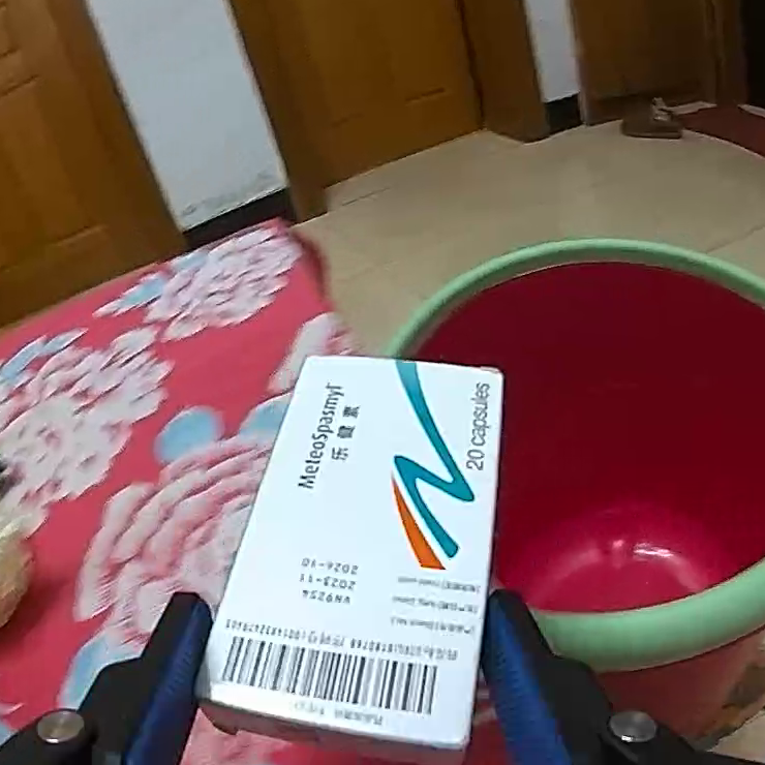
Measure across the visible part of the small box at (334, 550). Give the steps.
Real span ~ 4.7 cm
Endpoints: (243, 539), (488, 571)
Span in pixels = sqrt((488 - 243)**2 + (571 - 539)**2) = 247 px
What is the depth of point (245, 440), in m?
0.279
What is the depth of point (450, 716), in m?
0.096
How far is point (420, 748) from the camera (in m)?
0.096
